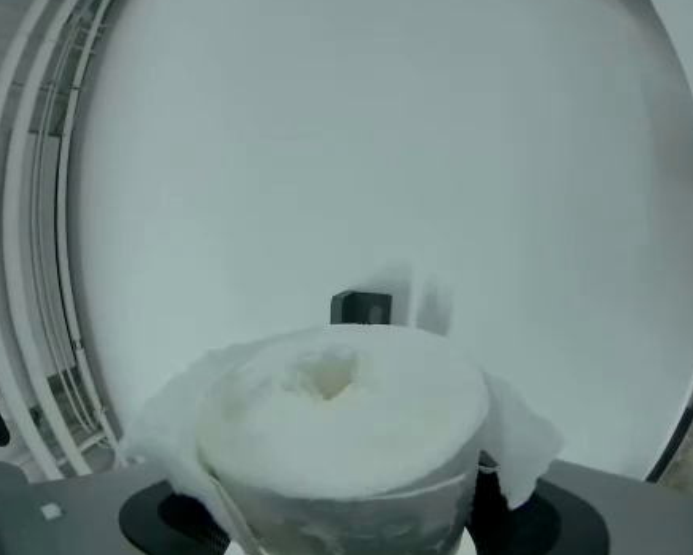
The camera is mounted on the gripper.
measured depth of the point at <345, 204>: 451 mm
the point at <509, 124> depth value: 362 mm
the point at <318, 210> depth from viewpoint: 465 mm
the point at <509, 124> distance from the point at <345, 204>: 338 mm
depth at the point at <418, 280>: 441 mm
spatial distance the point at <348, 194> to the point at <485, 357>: 416 mm
